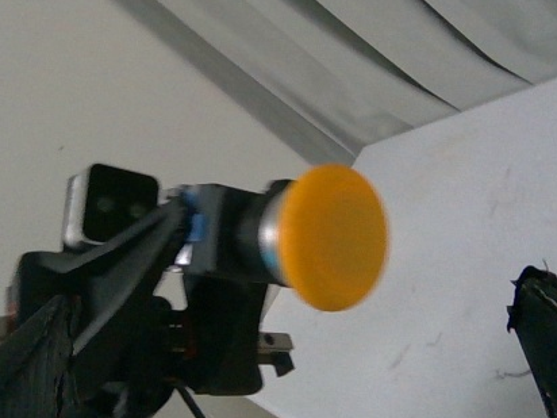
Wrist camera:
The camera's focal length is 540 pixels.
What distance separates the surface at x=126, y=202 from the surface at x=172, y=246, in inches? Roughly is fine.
Best guess: 4 inches.
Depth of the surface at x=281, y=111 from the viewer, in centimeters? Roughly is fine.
Roughly 95 centimeters.
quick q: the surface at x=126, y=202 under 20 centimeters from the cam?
No.
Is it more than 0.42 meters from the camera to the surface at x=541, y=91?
Yes.
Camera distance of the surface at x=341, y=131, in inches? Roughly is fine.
That's 38 inches.
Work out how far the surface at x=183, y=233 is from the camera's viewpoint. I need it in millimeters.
About 170 millimeters from the camera.
